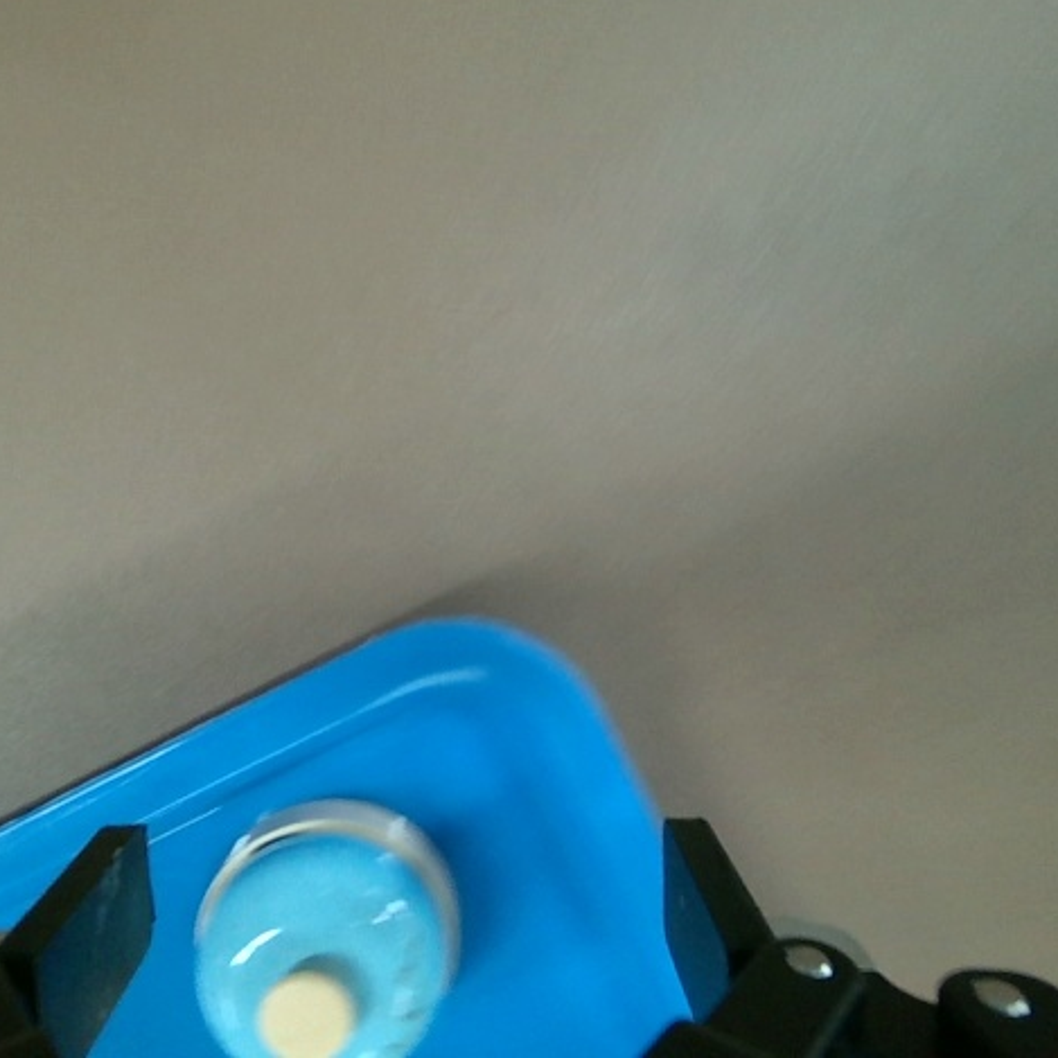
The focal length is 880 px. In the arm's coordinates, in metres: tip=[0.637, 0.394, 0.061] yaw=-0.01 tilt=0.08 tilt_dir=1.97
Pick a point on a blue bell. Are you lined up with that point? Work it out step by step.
Blue bell: pixel (328, 950)
Going straight down, the gripper lands at: (427, 737)
Error right in the picture: about -0.020 m
Error up in the picture: about -0.038 m
Picture right, in the arm's axes = (cos(yaw), sin(yaw)) = (cos(-0.01), sin(-0.01)) = (1.000, -0.010)
Picture up, in the arm's axes = (-sin(yaw), cos(yaw)) = (0.010, 1.000)
Move = error right * picture right + error up * picture up = -0.020 * (1.000, -0.010) + (-0.038) * (0.010, 1.000) = (-0.020, -0.038) m
New position = tip + move = (0.637, 0.394) + (-0.020, -0.038) = (0.617, 0.356) m
Distance to move = sqrt((-0.020)^2 + (-0.038)^2) = 0.043 m
Lined up (within 0.02 m)? 0.043 >= 0.02, so no
